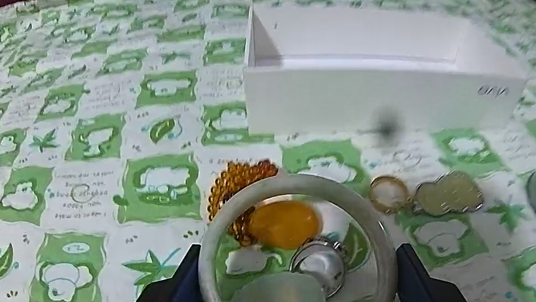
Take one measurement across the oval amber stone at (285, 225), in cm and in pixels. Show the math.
Actual size ≈ 3.3 cm
Opposite edges: (248, 225), (321, 225)
Size in pixels = 321 - 248 = 73 px
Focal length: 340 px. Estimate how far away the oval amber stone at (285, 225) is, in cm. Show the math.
Distance = focal length * actual size / size in pixels = 340 * 3.3 / 73 = 15.4 cm
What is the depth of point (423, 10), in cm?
36.0
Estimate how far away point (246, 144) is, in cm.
19.6
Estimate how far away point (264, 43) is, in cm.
25.7
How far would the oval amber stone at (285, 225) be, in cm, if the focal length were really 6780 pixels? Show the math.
Distance = focal length * actual size / size in pixels = 6780 * 3.3 / 73 = 306.5 cm
